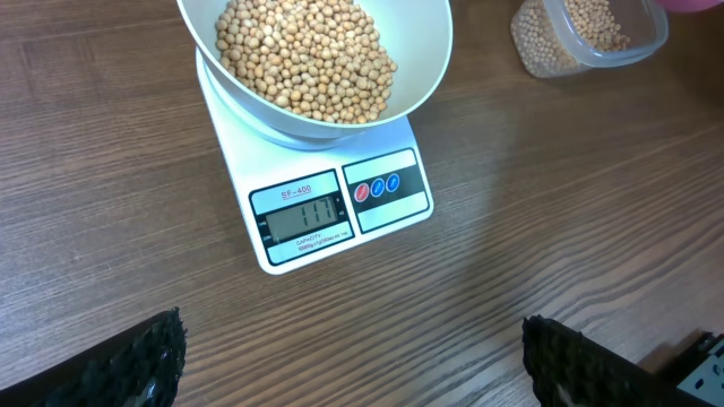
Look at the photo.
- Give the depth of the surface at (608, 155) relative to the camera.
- 43 cm
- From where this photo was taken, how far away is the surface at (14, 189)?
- 23 cm
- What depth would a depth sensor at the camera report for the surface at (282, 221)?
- 26 cm
